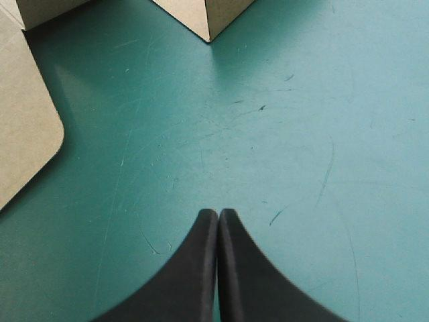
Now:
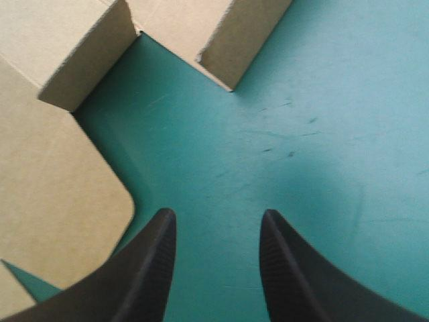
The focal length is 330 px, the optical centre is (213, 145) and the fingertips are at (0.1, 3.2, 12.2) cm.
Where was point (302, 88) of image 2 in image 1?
[282, 48]
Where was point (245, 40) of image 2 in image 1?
out of view
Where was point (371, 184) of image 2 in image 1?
[343, 144]
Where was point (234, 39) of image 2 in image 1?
out of view
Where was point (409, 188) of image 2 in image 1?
[384, 151]
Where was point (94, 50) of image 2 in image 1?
out of view
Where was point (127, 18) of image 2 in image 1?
out of view
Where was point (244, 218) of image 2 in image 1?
[196, 171]
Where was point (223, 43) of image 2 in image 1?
out of view
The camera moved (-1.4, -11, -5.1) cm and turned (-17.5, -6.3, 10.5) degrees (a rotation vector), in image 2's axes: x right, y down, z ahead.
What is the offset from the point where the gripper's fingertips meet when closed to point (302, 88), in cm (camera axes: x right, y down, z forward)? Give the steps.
Same point in image 1: (282, 48)
Lens distortion: small
Without the rotation = (282, 48) rotated by (17.5, 6.3, -10.5) degrees = (303, -99)
Shift in y = -99 - 88 = -187 px
Pixels from centre = -99 - 145 = -244 px
Depth = (focal length × move down - pixels from centre × move ahead) / shift = (330 × (-11) - (-244) × (-5.1)) / (-187) = (-3630 - 1244.4) / (-187) = -4874.4 / (-187) = 26.1 cm
Right of the camera = (x - centre x) × depth / focal length = (302 - 213) × 26.1 / 330 = 7.0 cm
Down from the camera = (y - centre y) × depth / focal length = (88 - 145) × 26.1 / 330 = -4.5 cm
From the fingertips = (right, down, depth) - fingertips = (7.0, -4.5, 26.1) - (0.1, 3.2, 12.2) = (6.9, -7.7, 13.9) cm
Is that point where the fingertips would close? no
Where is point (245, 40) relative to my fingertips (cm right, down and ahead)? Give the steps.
Same point in image 1: out of view, so can't triangulate
Depth by eye ≈ 24.2 cm
Right of the camera = (x - centre x) × depth / focal length = (245 - 213) × 24.2 / 330 = 2.3 cm
Down from the camera = (y - centre y) × depth / focal length = (40 - 145) × 24.2 / 330 = -7.7 cm
From the fingertips = (right, down, depth) - fingertips = (2.3, -7.7, 24.2) - (0.1, 3.2, 12.2) = (2.2, -10.9, 12.0) cm
Is that point where the fingertips would close? no
